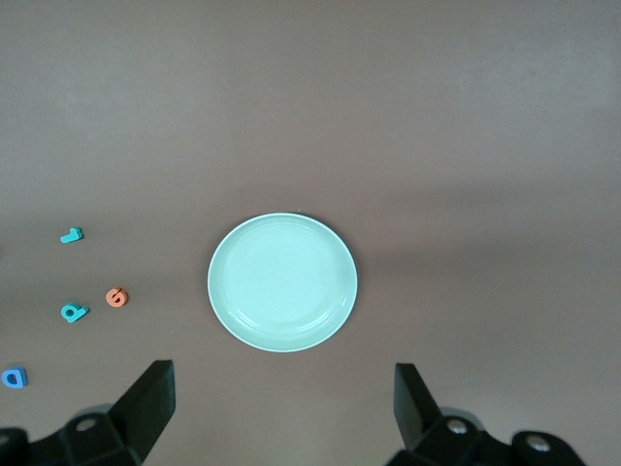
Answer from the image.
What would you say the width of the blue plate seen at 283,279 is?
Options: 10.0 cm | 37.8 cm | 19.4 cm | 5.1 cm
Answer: 19.4 cm
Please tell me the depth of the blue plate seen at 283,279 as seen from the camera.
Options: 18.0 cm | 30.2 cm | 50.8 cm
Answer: 50.8 cm
